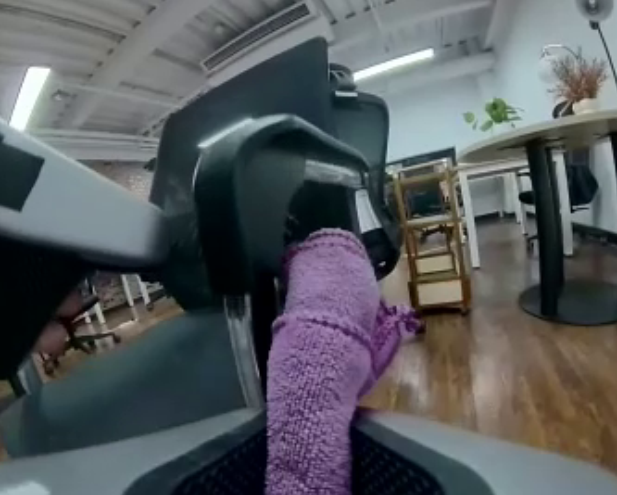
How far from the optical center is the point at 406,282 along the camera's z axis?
194.3 centimetres

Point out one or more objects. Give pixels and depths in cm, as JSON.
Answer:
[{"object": "cloth", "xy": [314, 395], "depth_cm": 7.5}]

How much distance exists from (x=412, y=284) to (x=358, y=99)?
2.820ft

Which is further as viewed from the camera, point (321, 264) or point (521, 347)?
point (521, 347)

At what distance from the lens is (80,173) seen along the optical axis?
0.246 ft

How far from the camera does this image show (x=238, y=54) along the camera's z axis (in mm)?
2781

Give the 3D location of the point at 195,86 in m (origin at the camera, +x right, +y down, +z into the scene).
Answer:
(-1.653, -2.392, 3.711)

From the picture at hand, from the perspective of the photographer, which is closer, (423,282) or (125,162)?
(423,282)

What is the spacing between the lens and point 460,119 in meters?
4.13

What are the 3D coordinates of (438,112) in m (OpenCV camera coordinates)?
(2.149, -2.288, 4.241)

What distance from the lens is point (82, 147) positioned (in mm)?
3422

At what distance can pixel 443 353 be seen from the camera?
0.94 metres

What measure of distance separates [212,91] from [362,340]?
29.21 inches

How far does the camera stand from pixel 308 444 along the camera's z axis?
6.8 cm

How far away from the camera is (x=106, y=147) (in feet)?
12.39

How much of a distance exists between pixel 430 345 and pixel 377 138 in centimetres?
85.8

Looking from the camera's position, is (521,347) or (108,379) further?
(521,347)

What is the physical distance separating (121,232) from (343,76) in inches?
41.99
